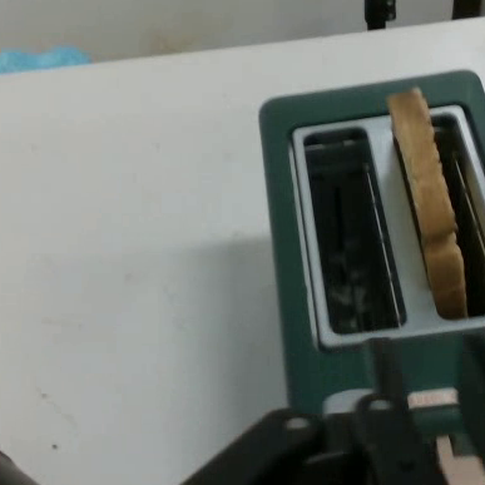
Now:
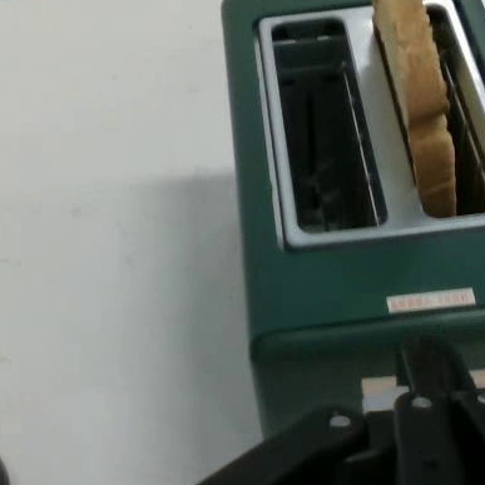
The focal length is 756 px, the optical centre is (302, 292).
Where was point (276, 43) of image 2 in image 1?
[307, 148]
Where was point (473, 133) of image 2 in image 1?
[481, 232]
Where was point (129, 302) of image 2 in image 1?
[178, 362]
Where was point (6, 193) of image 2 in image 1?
[65, 260]
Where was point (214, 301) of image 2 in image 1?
[254, 360]
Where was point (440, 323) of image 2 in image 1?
[452, 417]
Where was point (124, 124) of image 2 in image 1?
[168, 192]
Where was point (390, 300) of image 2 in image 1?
[409, 396]
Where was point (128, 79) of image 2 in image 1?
[170, 148]
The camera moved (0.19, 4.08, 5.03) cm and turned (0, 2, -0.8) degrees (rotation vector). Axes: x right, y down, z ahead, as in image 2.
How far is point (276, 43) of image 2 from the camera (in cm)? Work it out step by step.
In image 1: (307, 148)
Lens distortion: small
Without the rotation = (307, 148) rotated by (0, -2, 0.8) degrees = (283, 148)
Parallax in y = 148 − 43 = 105 px
Pixels from centre = 148 − 292 = -144 px
Depth = (focal length × move down − pixels from centre × move ahead) / parallax = (756 × 4.08 − (-144) × 5.03) / 105 = (3084.48 − (-724.32)) / 105 = 3808.8 / 105 = 36.3 cm
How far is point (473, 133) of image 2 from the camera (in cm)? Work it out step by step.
In image 1: (481, 232)
Lens distortion: small
Without the rotation = (481, 232) rotated by (0, -2, 0.8) degrees = (454, 235)
Parallax in y = 235 − 133 = 102 px
Pixels from centre = 235 − 292 = -57 px
Depth = (focal length × move down − pixels from centre × move ahead) / parallax = (756 × 4.08 − (-57) × 5.03) / 102 = (3084.48 − (-286.71)) / 102 = 3371.19 / 102 = 33.1 cm
